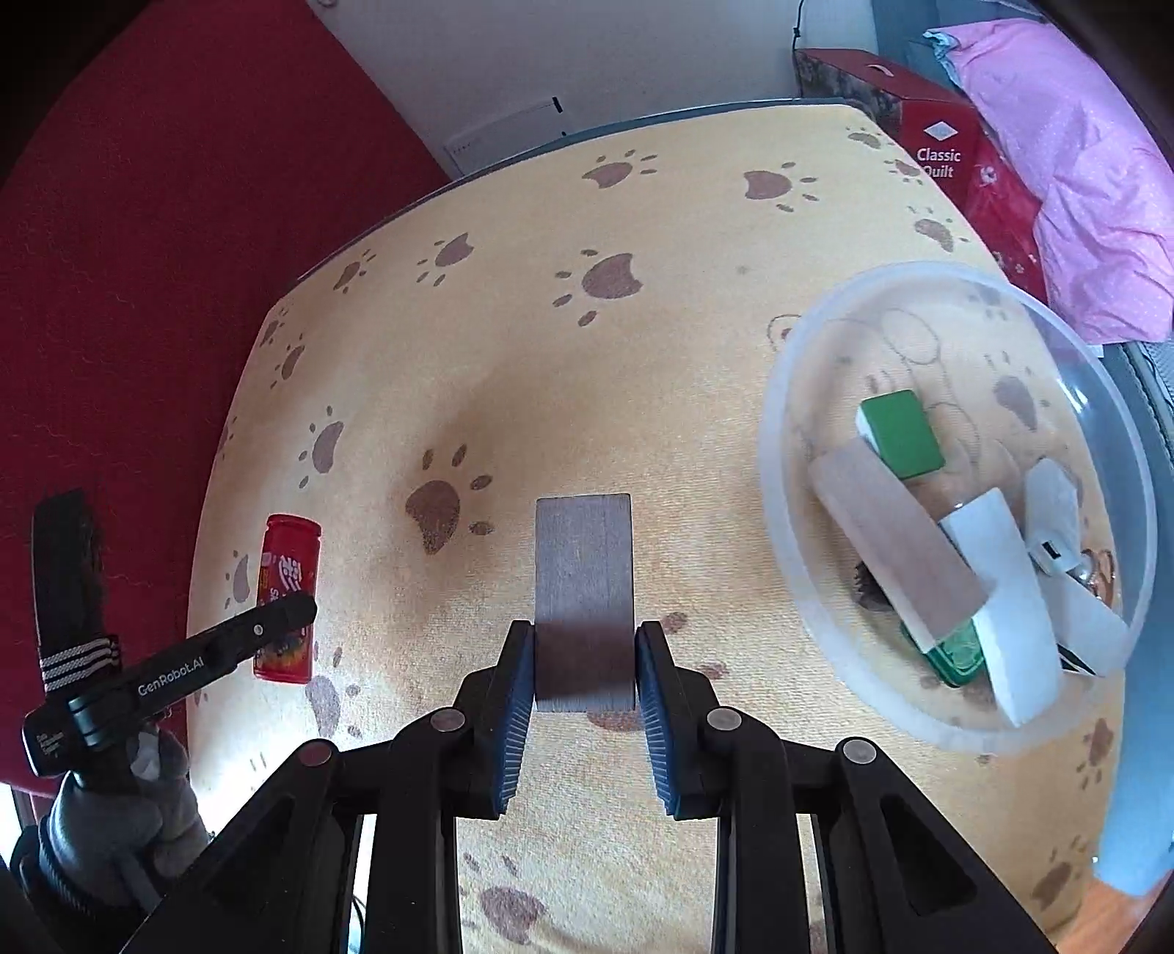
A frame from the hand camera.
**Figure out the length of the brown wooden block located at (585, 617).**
5.8 cm

